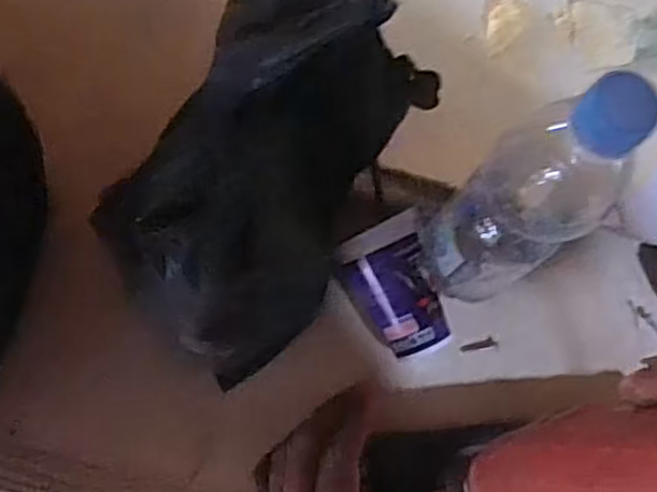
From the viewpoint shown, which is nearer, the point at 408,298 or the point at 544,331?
the point at 408,298

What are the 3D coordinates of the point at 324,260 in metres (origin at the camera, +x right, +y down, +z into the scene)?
(-0.003, 0.010, 0.500)

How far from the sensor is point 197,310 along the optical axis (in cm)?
37.6

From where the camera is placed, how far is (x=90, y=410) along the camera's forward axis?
19.32 inches

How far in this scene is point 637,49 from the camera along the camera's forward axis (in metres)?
0.596

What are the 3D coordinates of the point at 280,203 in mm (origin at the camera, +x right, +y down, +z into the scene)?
(-28, -24, 441)

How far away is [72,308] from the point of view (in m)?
0.500

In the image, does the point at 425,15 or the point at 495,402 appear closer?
the point at 495,402

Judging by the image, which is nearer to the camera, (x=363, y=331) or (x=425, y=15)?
(x=363, y=331)

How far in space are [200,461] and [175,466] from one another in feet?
0.053

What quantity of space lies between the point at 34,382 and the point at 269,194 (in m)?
0.199

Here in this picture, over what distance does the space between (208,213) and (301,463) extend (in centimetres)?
17.0

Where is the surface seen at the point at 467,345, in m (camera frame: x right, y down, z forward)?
(0.095, 0.069, 0.535)

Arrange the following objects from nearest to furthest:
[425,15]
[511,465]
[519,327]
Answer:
[511,465] < [519,327] < [425,15]

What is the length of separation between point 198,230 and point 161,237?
0.055 feet

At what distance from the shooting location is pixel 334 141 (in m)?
0.472

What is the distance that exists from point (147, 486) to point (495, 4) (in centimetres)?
42.6

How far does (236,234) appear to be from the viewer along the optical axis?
1.212ft

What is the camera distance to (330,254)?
1.643 feet

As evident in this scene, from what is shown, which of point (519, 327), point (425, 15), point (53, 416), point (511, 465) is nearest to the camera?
point (511, 465)

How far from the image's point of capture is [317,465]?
1.437 ft

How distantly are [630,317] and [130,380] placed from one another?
351 millimetres

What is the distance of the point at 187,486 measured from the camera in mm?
489
